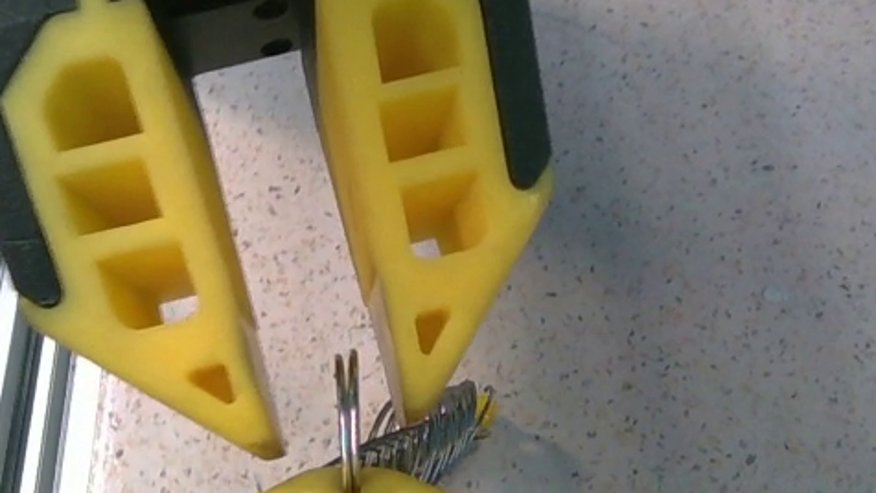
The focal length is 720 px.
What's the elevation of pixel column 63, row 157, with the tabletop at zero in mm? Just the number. 209
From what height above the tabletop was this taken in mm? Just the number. 285
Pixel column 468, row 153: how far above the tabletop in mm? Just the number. 204
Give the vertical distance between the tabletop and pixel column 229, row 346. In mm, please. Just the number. 194
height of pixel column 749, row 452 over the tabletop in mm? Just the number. 0
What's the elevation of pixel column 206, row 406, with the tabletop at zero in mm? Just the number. 190
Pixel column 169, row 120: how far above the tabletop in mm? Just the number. 210
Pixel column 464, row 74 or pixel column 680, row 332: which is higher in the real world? pixel column 464, row 74
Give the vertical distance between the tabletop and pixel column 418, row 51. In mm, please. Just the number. 204
